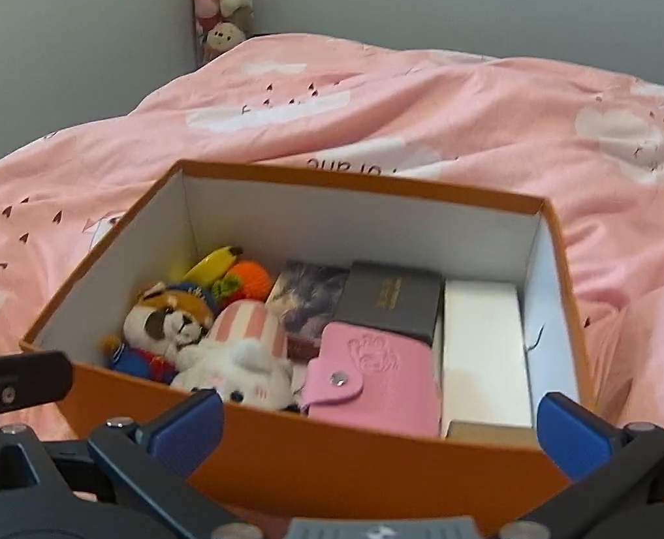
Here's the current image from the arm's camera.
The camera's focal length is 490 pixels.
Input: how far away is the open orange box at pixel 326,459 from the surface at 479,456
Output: 6.9 centimetres.
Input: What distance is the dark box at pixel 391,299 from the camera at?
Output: 35.9 centimetres.
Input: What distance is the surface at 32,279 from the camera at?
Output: 39.7 centimetres.
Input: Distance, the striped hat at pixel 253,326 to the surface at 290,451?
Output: 10.4 centimetres.
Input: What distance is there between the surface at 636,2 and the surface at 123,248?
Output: 198.2 centimetres.
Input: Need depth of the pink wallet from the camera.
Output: 27.6 centimetres.
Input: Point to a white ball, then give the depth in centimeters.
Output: Can't see any white ball.
